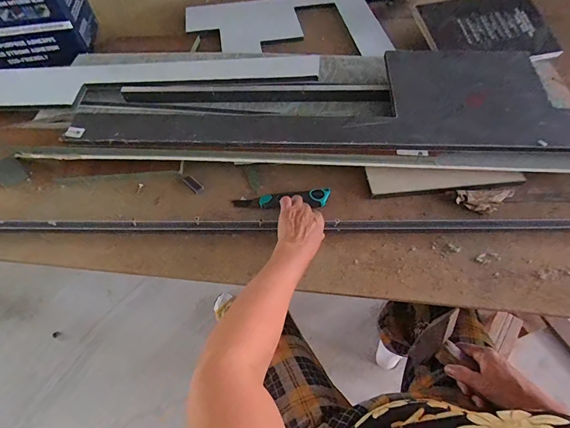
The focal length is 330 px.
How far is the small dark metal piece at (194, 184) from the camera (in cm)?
68.1
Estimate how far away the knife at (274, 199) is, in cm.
64.3
